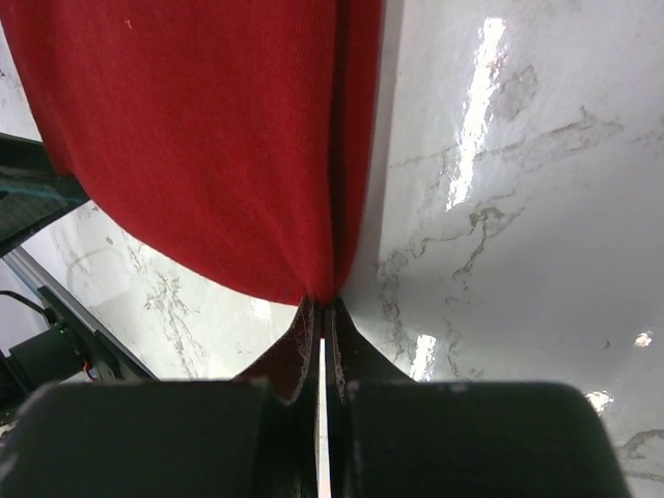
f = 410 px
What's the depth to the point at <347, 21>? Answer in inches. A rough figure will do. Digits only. 4
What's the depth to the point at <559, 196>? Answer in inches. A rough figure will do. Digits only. 3
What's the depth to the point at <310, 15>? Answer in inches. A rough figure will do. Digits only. 4
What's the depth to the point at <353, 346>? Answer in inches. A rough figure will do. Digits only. 4
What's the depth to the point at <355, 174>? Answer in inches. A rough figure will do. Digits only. 5
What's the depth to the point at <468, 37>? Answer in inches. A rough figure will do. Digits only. 3
